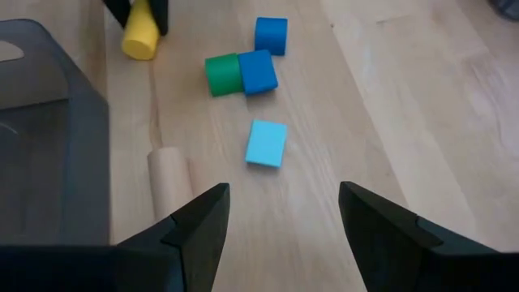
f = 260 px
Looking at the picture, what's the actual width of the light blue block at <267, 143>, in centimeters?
3 centimeters.
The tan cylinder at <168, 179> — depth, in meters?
0.20 meters.
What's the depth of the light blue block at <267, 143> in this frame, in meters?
0.21 meters.
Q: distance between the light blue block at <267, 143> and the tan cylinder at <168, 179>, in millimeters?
81 millimeters.
